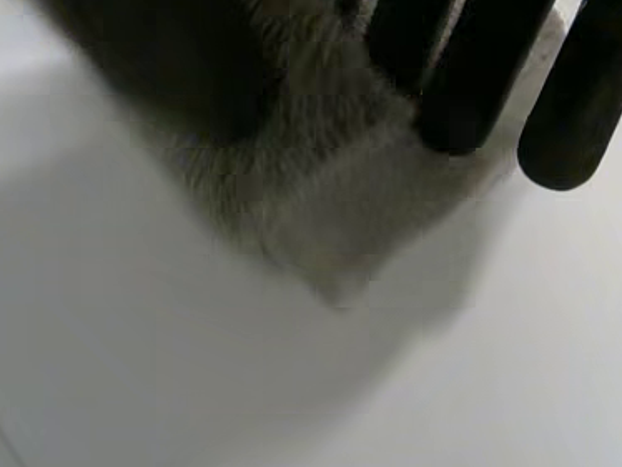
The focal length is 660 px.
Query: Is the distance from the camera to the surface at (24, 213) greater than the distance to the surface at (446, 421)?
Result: no
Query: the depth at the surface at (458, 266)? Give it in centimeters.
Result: Depth: 16.0 cm.
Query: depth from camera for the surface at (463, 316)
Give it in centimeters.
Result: 15.3 cm.
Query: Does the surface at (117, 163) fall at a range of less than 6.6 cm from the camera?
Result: no
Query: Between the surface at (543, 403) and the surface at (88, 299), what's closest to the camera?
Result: The surface at (88, 299) is nearer the lens.
